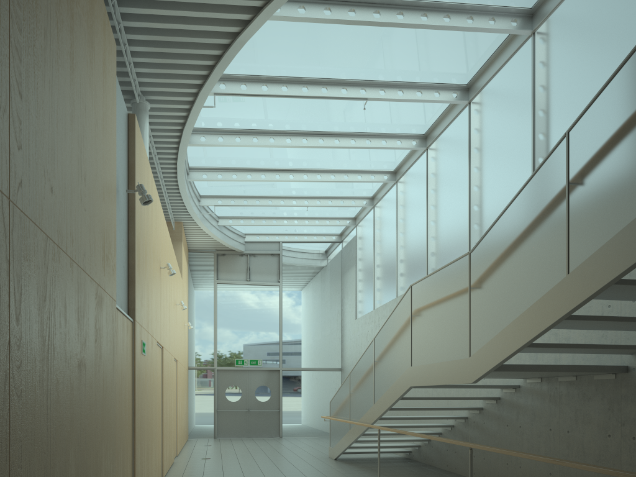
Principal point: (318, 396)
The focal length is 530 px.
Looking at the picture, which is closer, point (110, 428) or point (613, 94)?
point (613, 94)

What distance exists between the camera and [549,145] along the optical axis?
6.34m

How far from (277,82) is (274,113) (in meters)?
1.01

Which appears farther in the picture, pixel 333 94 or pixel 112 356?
pixel 333 94

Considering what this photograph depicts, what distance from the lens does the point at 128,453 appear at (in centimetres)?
506

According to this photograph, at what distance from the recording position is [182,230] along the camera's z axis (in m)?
13.1

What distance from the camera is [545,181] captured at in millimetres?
3867

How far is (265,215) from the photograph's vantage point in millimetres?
14301

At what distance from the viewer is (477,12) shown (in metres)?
6.50

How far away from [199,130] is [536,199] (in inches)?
280

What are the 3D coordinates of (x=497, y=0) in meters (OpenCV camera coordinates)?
(2.16, -4.77, 6.36)

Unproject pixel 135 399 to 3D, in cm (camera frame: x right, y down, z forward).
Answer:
(-183, 3, 528)

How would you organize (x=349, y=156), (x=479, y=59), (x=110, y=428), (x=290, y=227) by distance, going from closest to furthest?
(x=110, y=428), (x=479, y=59), (x=349, y=156), (x=290, y=227)

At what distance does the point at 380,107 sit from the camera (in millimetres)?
8756

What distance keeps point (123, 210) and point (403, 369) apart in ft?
12.2

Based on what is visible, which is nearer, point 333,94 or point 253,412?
point 333,94

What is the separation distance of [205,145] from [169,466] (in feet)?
18.6

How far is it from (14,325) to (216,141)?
8.33 metres

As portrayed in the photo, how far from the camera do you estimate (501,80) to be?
7.42m

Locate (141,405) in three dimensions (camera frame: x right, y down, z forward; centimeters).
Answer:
(-190, 9, 568)

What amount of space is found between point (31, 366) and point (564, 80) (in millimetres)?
6583

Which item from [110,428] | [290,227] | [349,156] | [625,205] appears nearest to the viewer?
[625,205]

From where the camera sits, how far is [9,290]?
203cm
